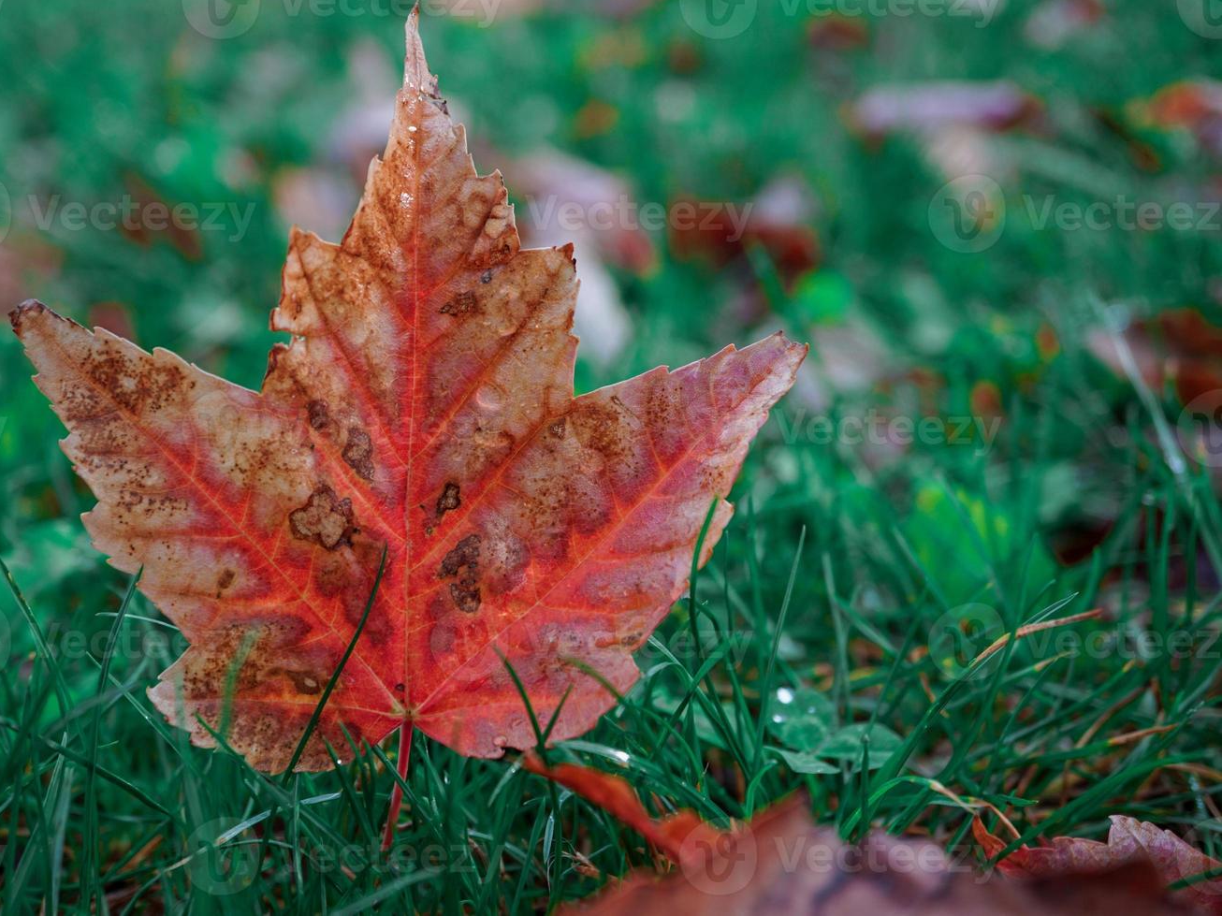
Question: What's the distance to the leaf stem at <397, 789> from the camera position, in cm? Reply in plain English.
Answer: The camera is separated from the leaf stem at <397, 789> by 16.2 cm.

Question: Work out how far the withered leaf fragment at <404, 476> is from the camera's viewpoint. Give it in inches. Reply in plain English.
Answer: The withered leaf fragment at <404, 476> appears at a camera distance of 6.5 in.

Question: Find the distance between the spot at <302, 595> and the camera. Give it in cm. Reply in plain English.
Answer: The spot at <302, 595> sits 16.4 cm from the camera.

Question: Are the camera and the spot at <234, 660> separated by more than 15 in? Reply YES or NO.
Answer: NO

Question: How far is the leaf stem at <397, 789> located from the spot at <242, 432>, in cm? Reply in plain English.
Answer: The segment joining the leaf stem at <397, 789> and the spot at <242, 432> has a length of 4.6 cm.

